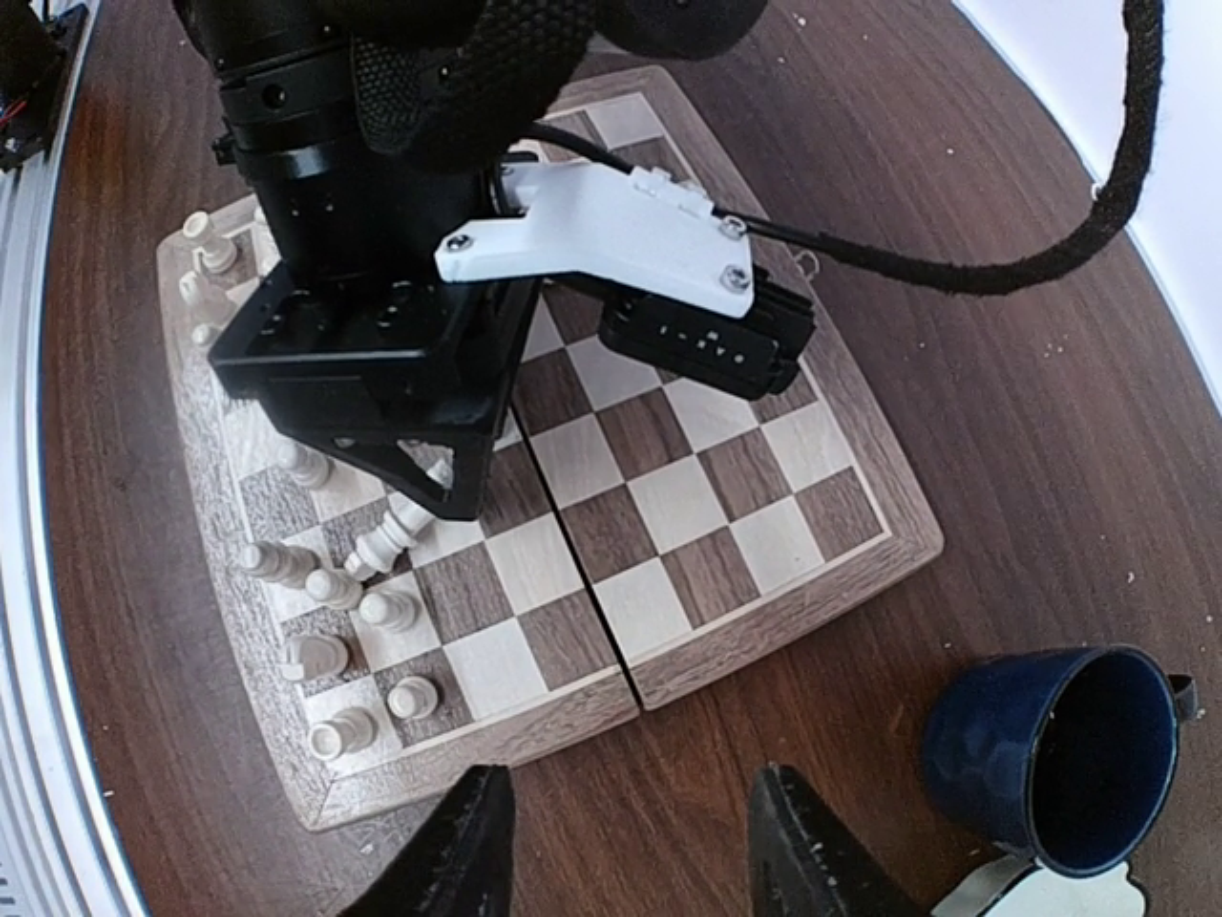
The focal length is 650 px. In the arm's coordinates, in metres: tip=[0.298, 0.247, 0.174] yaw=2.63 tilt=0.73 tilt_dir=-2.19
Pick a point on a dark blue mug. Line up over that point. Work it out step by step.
Dark blue mug: pixel (1051, 755)
Going straight down, the gripper lands at: (596, 719)
Gap right in the picture ≈ 0.212 m
Gap up in the picture ≈ -0.043 m
Picture right, in the arm's axes = (cos(yaw), sin(yaw)) = (cos(2.63), sin(2.63)) = (-0.872, 0.490)
Picture up, in the arm's axes = (-sin(yaw), cos(yaw)) = (-0.490, -0.872)
Move = gap right * picture right + gap up * picture up = 0.212 * (-0.872, 0.490) + (-0.043) * (-0.490, -0.872) = (-0.164, 0.141) m
Goal = tip + move = (0.298, 0.247) + (-0.164, 0.141) = (0.134, 0.388) m
Distance to move = sqrt((-0.164)^2 + 0.141^2) = 0.216 m
Lined up to begin with (within 0.02 m)? 0.216 >= 0.02, so no
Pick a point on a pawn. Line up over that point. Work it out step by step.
Pawn: pixel (329, 587)
Going straight down, the gripper lands at: (596, 719)
Gap right in the picture ≈ -0.099 m
Gap up in the picture ≈ 0.045 m
Picture right, in the arm's axes = (cos(yaw), sin(yaw)) = (cos(2.63), sin(2.63)) = (-0.872, 0.490)
Picture up, in the arm's axes = (-sin(yaw), cos(yaw)) = (-0.490, -0.872)
Move = gap right * picture right + gap up * picture up = -0.099 * (-0.872, 0.490) + 0.045 * (-0.490, -0.872) = (0.064, -0.088) m
Goal = tip + move = (0.298, 0.247) + (0.064, -0.088) = (0.362, 0.159) m
Distance to move = sqrt(0.064^2 + (-0.088)^2) = 0.109 m
Lined up to begin with (within 0.02 m)? 0.109 >= 0.02, so no
